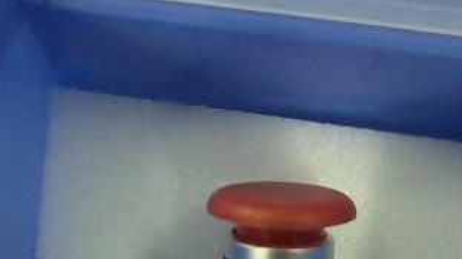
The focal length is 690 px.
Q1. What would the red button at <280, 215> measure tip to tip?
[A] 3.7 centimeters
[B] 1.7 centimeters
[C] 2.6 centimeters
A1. A

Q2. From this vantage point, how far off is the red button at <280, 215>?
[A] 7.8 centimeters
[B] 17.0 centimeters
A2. B

